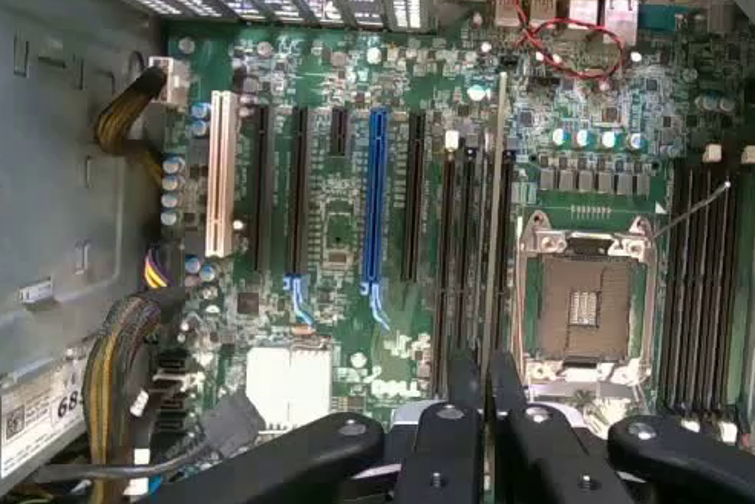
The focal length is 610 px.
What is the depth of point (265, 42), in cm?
31.9
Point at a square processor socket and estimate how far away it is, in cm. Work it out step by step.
Location: (585, 325)
Endpoints: (582, 362), (588, 260)
Span in the image = sqrt((588 - 582)^2 + (362 - 260)^2) = 102 px
Actual span: about 5.6 cm
Distance = focal length * actual span / span in the image = 610 * 5.6 / 102 = 33.5 cm
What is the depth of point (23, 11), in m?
0.218
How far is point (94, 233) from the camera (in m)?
0.272
